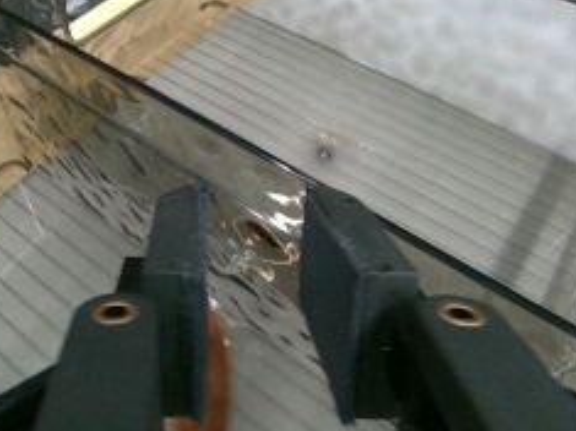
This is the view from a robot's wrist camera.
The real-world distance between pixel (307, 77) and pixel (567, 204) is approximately 14.3 cm.
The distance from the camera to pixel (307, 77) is 30.3 cm.
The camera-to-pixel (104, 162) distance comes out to 19.2 cm.
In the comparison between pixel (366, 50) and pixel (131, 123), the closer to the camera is pixel (131, 123).
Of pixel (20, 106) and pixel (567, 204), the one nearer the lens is pixel (20, 106).
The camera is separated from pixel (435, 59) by 28.7 cm.
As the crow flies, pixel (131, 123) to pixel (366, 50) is 16.6 cm.
